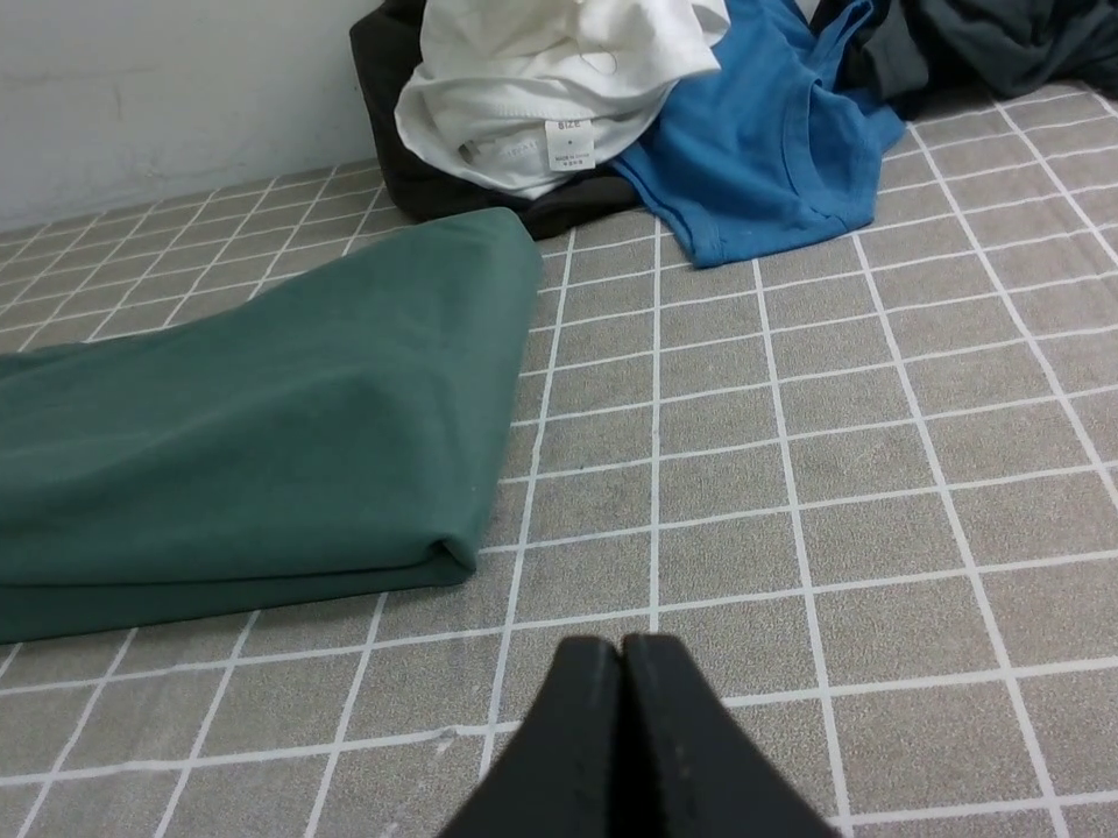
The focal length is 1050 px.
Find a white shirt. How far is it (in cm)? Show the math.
Pixel: (564, 68)
Endpoints: (398, 100), (664, 100)
Size in the image = 664 - 398 = 266 px
Real size ≈ 15.6 cm
Depth = focal length × real size / size in the image = 1050 × 15.6 / 266 = 61.6 cm
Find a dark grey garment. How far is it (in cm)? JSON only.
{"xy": [1053, 40], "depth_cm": 57.1}
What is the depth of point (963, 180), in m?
0.520
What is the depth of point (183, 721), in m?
0.360
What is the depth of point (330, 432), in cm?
38.5
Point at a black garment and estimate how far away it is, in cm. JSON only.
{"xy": [425, 187], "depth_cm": 64.4}
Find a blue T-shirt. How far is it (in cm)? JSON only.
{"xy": [761, 153], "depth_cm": 57.0}
